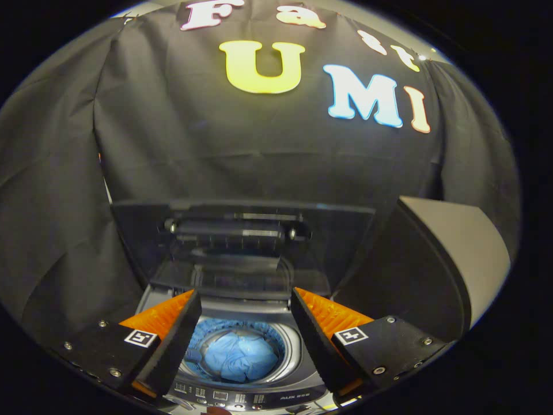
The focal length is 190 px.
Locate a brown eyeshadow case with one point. no brown eyeshadow case visible
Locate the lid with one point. (244, 241)
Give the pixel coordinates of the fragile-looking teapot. not in the image
